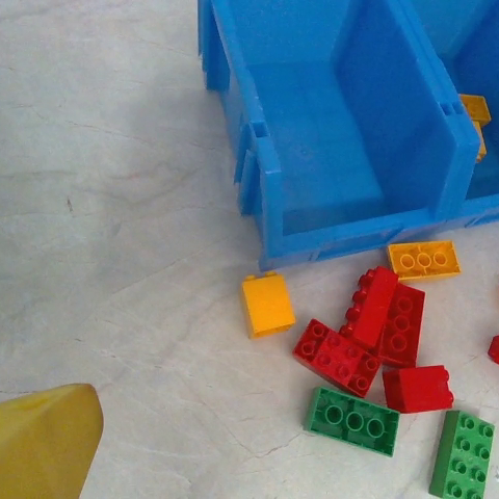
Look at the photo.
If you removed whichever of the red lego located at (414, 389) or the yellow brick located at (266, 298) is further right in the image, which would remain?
The yellow brick.
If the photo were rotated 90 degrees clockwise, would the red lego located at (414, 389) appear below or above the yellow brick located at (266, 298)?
Below.
